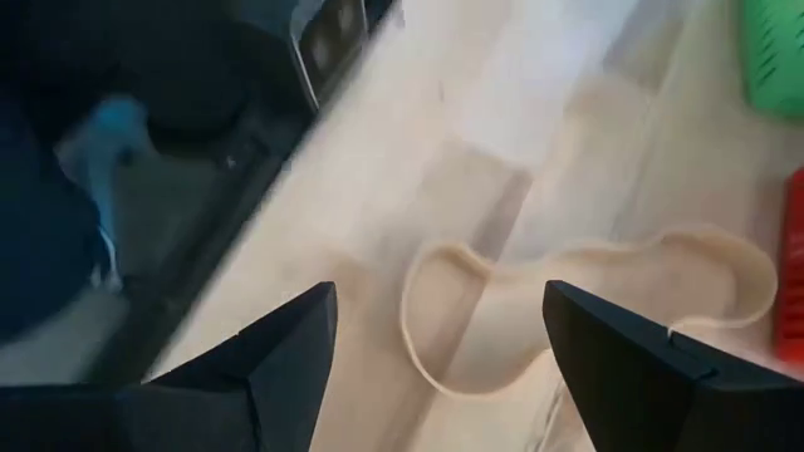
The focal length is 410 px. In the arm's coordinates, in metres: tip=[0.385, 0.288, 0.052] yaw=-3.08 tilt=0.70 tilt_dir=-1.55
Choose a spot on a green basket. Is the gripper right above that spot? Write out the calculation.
Green basket: at (760, 44)
Going straight down, the gripper lands at: (433, 317)
Offset right in the image: about 0.155 m
Offset up in the image: about 0.125 m
Image right, in the arm's axes = (cos(yaw), sin(yaw)) = (cos(-3.08), sin(-3.08)) = (-0.998, -0.062)
Image up, in the arm's axes = (-sin(yaw), cos(yaw)) = (0.062, -0.998)
Move = offset right * image right + offset up * image up = 0.155 * (-0.998, -0.062) + 0.125 * (0.062, -0.998) = (-0.147, -0.134) m
New position = tip + move = (0.385, 0.288) + (-0.147, -0.134) = (0.238, 0.154) m
Distance to move = sqrt((-0.147)^2 + (-0.134)^2) = 0.199 m
Lined up (within 0.02 m)? 0.199 >= 0.02, so no
